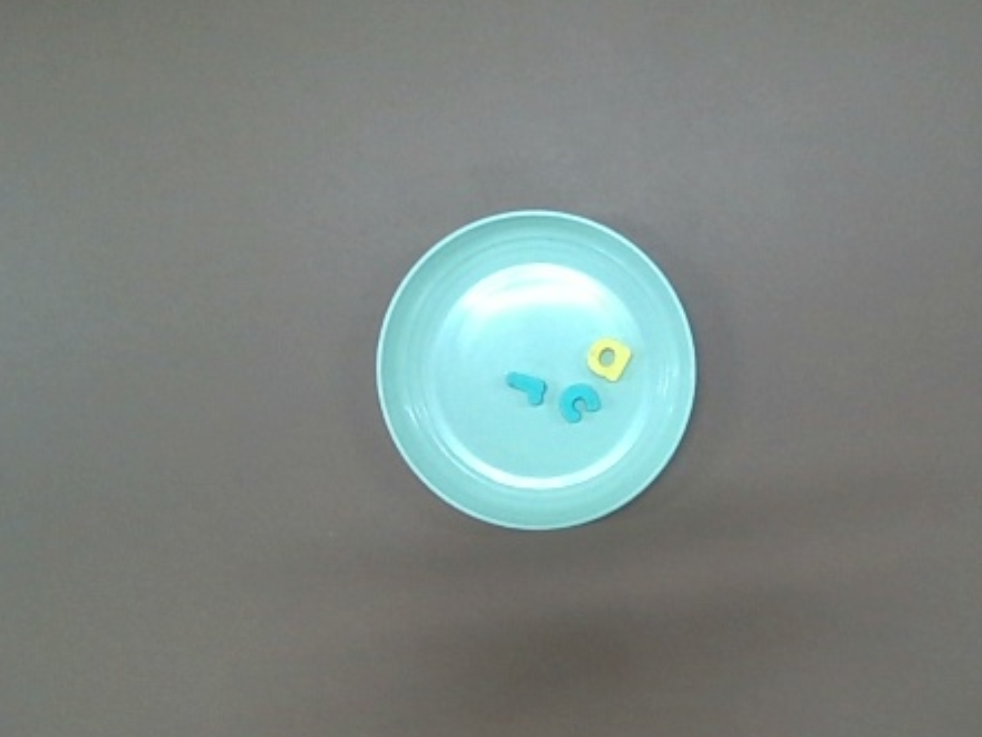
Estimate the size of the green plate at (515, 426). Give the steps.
Physical size ≈ 19.7 cm
Edge pixels: (535, 212), (535, 528)
Size in pixels = 528 − 212 = 316 px
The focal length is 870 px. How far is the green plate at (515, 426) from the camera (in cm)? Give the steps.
Depth = focal length × physical size / size in pixels = 870 × 19.7 / 316 = 54.2 cm
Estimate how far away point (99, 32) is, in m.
0.53
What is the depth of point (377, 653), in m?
0.58
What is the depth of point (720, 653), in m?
0.58
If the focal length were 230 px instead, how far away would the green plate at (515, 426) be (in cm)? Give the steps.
Depth = focal length × physical size / size in pixels = 230 × 19.7 / 316 = 14.3 cm
